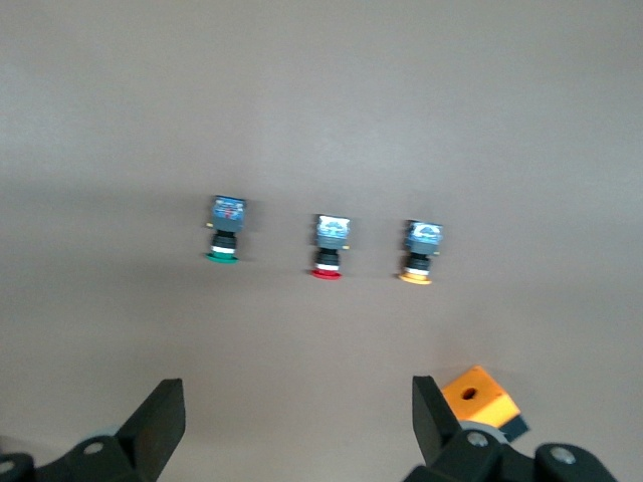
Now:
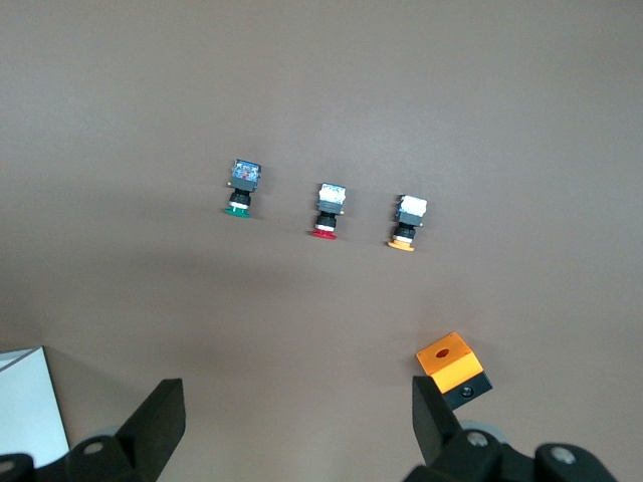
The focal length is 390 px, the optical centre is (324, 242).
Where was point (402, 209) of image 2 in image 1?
[413, 238]
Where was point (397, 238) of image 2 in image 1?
[410, 271]
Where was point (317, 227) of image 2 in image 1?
[318, 266]
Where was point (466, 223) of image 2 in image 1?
[484, 245]
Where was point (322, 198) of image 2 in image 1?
[321, 233]
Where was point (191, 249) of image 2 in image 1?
[170, 303]
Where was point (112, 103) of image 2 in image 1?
[54, 138]
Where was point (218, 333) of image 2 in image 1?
[211, 396]
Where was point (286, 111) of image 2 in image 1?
[271, 133]
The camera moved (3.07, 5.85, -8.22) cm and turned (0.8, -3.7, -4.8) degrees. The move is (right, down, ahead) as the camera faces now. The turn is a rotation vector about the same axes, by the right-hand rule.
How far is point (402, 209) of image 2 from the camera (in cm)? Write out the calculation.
In image 1: (413, 238)
Lens distortion: small
Without the rotation = (413, 238) rotated by (-0.8, 3.7, 4.8) degrees = (440, 252)
Shift in y = 252 - 209 = 43 px
Pixels from centre = 252 - 242 = 10 px
Depth = (focal length * move down - pixels from centre * move ahead) / shift = (390 * 5.85 - 10 * (-8.22)) / 43 = (2281.5 - (-82.2)) / 43 = 2363.7 / 43 = 55.0 cm
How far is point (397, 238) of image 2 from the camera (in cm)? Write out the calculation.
In image 1: (410, 271)
Lens distortion: small
Without the rotation = (410, 271) rotated by (-0.8, 3.7, 4.8) degrees = (434, 285)
Shift in y = 285 - 238 = 47 px
Pixels from centre = 285 - 242 = 43 px
Depth = (focal length * move down - pixels from centre * move ahead) / shift = (390 * 5.85 - 43 * (-8.22)) / 47 = (2281.5 - (-353.46)) / 47 = 2634.96 / 47 = 56.1 cm
